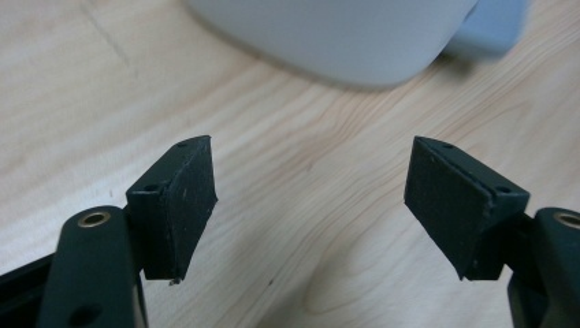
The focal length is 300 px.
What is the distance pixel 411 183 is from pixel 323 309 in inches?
2.32

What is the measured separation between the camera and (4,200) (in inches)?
4.94

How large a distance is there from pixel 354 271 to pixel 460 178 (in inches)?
2.48

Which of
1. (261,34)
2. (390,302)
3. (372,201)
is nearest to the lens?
(390,302)

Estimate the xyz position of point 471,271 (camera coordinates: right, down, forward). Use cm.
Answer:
(4.6, 2.8, 7.6)

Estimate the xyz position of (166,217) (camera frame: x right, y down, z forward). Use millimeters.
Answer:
(-30, 13, 71)

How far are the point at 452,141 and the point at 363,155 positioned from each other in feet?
0.170

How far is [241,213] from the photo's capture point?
0.131 metres

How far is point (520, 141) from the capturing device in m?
0.164

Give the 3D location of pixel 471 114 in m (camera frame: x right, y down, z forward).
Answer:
(0.104, -0.029, 0.170)

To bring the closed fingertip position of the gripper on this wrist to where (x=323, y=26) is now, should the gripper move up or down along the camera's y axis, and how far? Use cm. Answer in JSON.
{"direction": "up", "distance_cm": 6.7}

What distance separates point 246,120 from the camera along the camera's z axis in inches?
6.08

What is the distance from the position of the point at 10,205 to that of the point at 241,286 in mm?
104

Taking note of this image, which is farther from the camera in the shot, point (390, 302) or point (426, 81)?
point (426, 81)

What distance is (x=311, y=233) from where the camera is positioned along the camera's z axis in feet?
0.424

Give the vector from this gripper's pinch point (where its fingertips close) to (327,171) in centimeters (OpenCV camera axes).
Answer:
(1.3, 0.8, 3.7)

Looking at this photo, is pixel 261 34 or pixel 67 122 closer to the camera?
pixel 67 122

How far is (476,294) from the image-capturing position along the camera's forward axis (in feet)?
0.401

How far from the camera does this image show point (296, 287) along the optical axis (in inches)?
4.66

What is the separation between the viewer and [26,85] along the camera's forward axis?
0.506ft

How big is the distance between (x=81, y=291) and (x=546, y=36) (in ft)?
0.971

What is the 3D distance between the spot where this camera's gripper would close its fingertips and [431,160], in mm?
42

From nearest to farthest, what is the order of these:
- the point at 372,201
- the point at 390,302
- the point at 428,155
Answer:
the point at 428,155
the point at 390,302
the point at 372,201

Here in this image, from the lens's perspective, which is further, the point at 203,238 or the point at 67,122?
the point at 67,122

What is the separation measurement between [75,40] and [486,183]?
8.45 inches

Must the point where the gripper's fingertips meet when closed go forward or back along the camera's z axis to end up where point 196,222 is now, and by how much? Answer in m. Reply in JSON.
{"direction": "back", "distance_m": 0.020}

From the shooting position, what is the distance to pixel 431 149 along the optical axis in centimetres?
9.2
